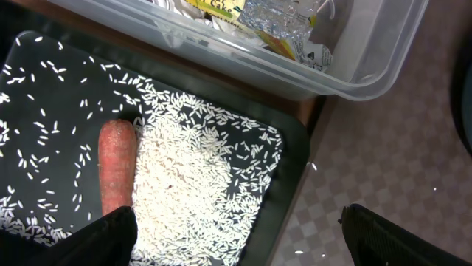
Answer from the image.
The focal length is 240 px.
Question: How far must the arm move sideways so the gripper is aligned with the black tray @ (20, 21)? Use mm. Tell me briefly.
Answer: Close to 181 mm to the left.

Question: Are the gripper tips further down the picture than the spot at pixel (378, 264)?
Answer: No.

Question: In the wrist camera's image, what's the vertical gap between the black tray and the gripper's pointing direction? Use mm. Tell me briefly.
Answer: Nudge it 69 mm up.

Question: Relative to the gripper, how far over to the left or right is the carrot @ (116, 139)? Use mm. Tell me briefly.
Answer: My estimate is 90 mm to the left.

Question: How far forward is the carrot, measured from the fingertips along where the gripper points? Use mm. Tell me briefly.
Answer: 89 mm forward.

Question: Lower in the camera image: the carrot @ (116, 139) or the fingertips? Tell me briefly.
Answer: In the camera image, the fingertips appear lower than the carrot @ (116, 139).

